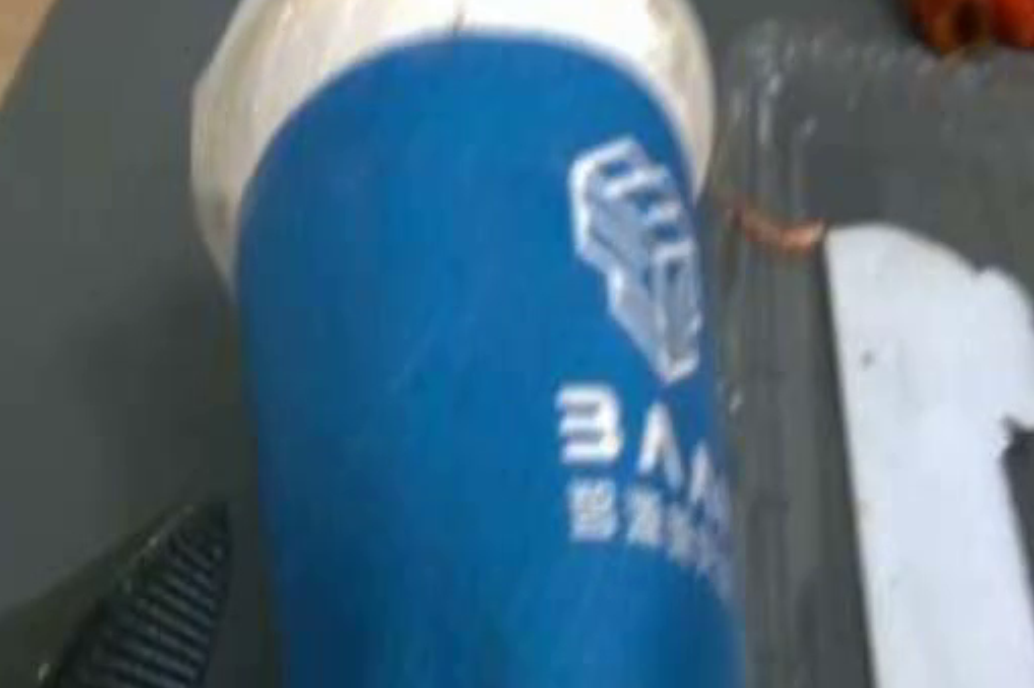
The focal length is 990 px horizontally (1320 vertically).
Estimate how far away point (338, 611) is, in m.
0.124
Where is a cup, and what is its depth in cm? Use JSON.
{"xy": [490, 508], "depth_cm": 11.8}
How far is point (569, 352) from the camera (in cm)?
12.5
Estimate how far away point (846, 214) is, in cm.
27.3
